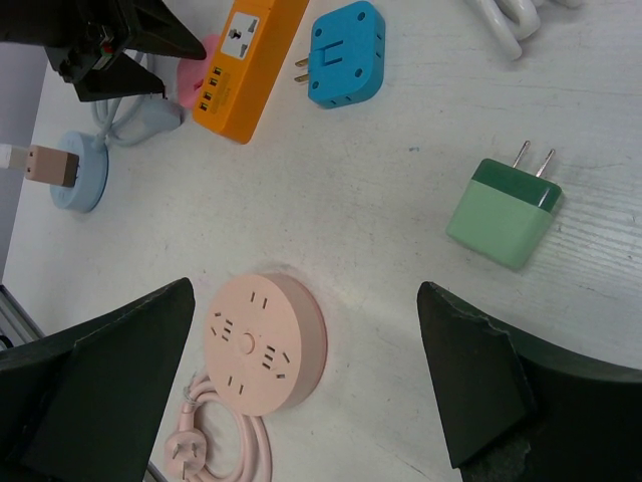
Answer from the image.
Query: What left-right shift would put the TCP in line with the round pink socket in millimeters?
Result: left by 33
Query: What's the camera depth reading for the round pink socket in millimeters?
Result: 273
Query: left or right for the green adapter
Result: right
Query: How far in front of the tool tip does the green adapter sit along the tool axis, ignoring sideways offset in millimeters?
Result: 53
